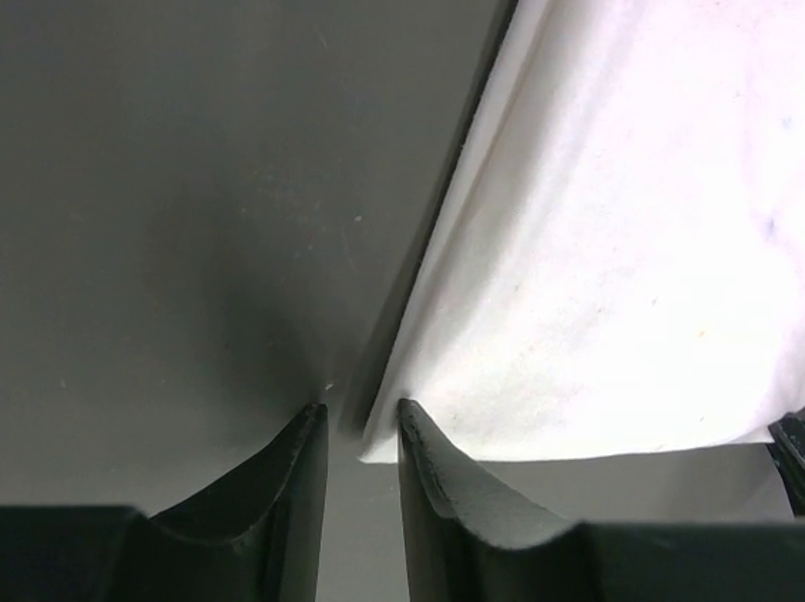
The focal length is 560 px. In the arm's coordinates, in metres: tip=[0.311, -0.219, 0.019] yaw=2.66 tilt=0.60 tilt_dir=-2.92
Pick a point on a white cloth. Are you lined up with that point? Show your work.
White cloth: pixel (607, 305)
Going straight down, the gripper lands at: (347, 399)
Gap right in the image ≈ 0.086 m
Gap up in the image ≈ 0.015 m
Image right, in the arm's axes = (cos(yaw), sin(yaw)) = (cos(2.66), sin(2.66)) = (-0.886, 0.463)
Image up, in the arm's axes = (-sin(yaw), cos(yaw)) = (-0.463, -0.886)
Move = gap right · image right + gap up · image up = 0.086 · (-0.886, 0.463) + 0.015 · (-0.463, -0.886) = (-0.083, 0.027) m
Goal = tip + move = (0.311, -0.219) + (-0.083, 0.027) = (0.228, -0.192) m
Distance to move = √((-0.083)² + 0.027²) = 0.087 m
Lined up (within 0.02 m)? 0.087 ≥ 0.02, so no
